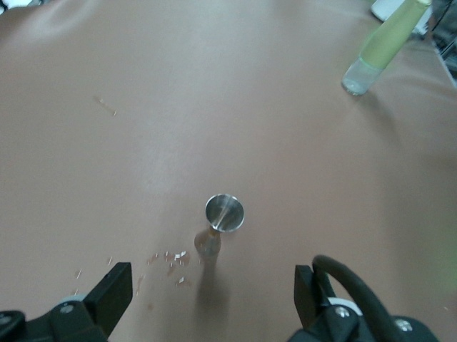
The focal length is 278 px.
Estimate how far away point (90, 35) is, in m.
0.60
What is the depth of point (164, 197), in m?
0.45
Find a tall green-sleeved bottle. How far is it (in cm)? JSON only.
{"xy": [379, 50], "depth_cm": 63.0}
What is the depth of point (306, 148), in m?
0.58
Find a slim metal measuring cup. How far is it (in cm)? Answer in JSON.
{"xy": [225, 212], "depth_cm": 34.1}
